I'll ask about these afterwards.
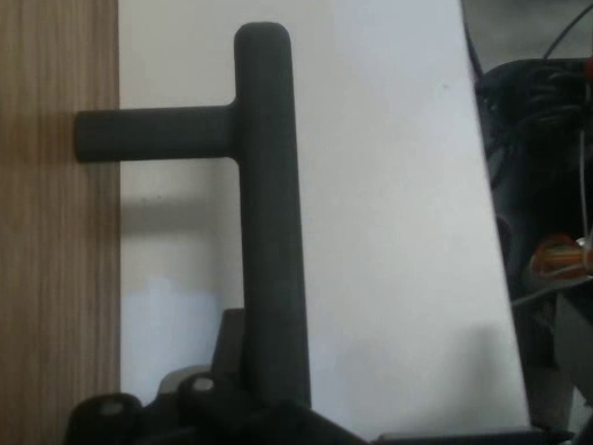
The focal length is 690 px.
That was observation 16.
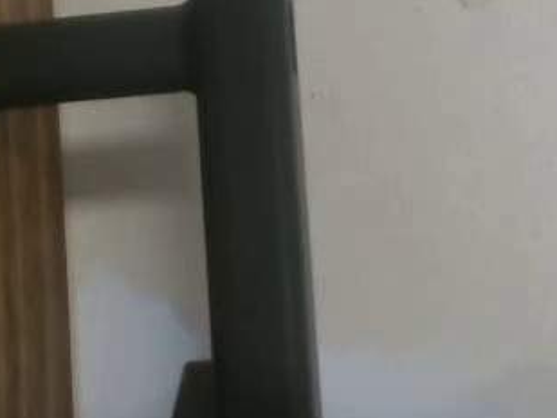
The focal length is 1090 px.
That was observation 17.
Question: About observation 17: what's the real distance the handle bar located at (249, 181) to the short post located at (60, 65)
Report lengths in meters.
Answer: 0.039

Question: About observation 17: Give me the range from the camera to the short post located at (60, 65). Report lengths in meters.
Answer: 0.170

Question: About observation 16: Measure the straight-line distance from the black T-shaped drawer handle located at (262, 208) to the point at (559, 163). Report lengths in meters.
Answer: 0.481

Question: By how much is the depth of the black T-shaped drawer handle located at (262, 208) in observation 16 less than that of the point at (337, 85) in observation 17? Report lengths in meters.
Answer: 0.084

